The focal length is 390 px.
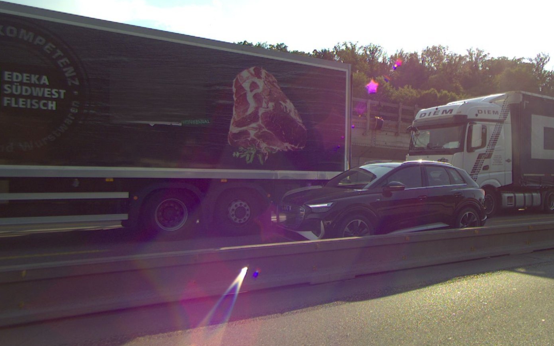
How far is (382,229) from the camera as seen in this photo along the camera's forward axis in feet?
18.3

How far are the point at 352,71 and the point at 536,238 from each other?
513 centimetres

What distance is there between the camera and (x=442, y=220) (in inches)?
285

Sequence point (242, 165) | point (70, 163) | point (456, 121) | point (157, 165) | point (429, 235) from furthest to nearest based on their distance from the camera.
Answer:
1. point (456, 121)
2. point (242, 165)
3. point (157, 165)
4. point (70, 163)
5. point (429, 235)

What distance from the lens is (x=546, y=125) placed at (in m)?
13.2

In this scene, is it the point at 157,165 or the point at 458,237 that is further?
the point at 157,165

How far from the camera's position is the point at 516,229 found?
22.3 feet

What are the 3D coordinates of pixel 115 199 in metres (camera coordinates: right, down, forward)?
(-3.48, 0.56, 9.04)

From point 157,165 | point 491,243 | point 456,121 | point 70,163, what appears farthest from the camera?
point 456,121

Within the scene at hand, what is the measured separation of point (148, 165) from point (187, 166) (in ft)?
2.22

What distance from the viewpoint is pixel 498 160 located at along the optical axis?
39.7ft

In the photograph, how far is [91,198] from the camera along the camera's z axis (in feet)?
29.1

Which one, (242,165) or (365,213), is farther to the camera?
(242,165)

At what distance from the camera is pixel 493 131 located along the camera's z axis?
38.9ft

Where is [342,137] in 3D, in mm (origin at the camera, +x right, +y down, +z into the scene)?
(1516, -793, 8878)

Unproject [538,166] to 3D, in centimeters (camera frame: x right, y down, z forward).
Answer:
(920, -21, 1293)

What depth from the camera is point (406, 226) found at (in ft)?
22.3

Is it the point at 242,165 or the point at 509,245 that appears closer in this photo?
the point at 509,245

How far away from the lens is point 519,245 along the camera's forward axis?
671cm

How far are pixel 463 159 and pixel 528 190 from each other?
351cm

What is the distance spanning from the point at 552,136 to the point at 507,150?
2730 mm

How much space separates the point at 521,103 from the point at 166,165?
1141cm

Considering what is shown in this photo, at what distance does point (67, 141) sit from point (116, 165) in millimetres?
845
